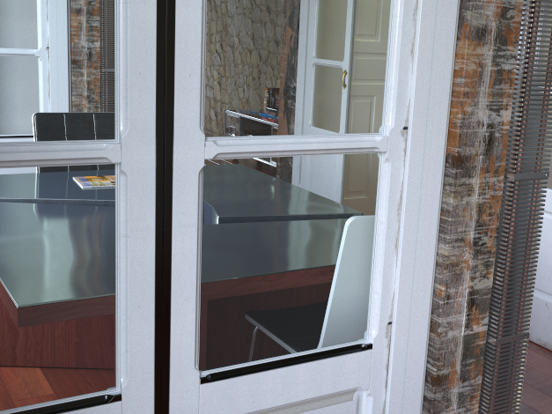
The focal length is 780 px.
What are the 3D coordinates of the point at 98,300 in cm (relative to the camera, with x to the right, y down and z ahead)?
(-31, 16, 137)

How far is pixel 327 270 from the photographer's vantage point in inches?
62.7

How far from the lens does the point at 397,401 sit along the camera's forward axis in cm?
173

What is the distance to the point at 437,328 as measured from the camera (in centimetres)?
173

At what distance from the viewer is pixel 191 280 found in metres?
1.43

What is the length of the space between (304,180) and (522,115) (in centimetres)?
54

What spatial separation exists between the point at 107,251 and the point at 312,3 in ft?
1.90

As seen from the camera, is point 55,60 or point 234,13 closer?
point 55,60

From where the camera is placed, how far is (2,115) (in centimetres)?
123

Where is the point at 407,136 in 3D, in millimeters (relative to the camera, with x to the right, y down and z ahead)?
(271, -145, 1595)

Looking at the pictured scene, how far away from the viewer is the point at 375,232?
163 centimetres

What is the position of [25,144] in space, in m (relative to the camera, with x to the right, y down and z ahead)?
(-0.39, -0.10, 1.26)

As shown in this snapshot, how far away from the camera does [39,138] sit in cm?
126

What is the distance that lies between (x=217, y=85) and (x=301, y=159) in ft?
0.75

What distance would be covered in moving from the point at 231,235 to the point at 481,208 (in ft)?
1.95

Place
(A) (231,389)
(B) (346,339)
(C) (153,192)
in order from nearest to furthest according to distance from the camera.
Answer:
(C) (153,192) → (A) (231,389) → (B) (346,339)

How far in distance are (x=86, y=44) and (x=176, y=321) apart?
51 cm

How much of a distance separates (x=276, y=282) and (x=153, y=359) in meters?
0.28

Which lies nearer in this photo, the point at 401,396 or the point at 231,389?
the point at 231,389

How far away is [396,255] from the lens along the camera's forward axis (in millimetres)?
1651

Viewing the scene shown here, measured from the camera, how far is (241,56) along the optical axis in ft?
4.58

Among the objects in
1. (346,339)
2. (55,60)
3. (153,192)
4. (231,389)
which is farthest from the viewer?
(346,339)

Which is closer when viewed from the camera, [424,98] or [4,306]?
[4,306]
